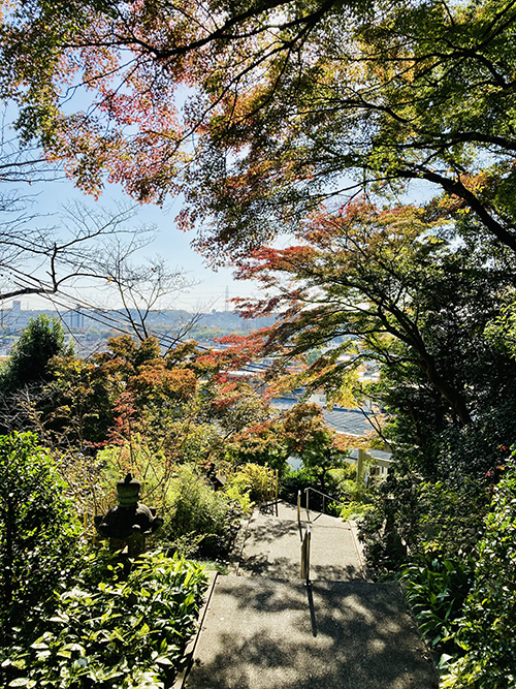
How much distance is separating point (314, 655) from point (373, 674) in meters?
0.45

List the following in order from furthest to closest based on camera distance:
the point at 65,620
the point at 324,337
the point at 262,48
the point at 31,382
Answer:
the point at 31,382, the point at 324,337, the point at 262,48, the point at 65,620

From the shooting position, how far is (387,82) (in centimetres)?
362

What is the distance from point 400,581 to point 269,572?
1.97 metres

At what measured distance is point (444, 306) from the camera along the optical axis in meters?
5.48

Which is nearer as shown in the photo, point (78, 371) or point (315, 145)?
point (315, 145)

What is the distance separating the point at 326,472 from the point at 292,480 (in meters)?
0.98

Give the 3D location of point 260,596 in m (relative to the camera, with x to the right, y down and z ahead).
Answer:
(0.03, 2.51, 3.60)

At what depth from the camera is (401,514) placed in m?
4.82

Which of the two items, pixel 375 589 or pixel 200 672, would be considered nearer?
pixel 200 672

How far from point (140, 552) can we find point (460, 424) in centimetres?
471

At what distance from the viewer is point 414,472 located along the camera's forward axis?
211 inches

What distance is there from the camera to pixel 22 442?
9.04 feet

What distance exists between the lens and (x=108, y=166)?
347 centimetres

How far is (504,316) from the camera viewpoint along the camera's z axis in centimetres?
407

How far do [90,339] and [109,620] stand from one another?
9.10m

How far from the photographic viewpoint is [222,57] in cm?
303

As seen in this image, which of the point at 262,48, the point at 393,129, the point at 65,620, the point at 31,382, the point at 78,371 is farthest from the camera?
the point at 31,382

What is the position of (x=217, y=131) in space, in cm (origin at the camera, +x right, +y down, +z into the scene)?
(-38, -200, 340)

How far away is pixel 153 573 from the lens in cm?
320

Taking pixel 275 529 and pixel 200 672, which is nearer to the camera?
pixel 200 672

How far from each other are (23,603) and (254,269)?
186 inches

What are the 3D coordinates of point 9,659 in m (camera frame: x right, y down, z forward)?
(-1.37, 1.73, 1.99)
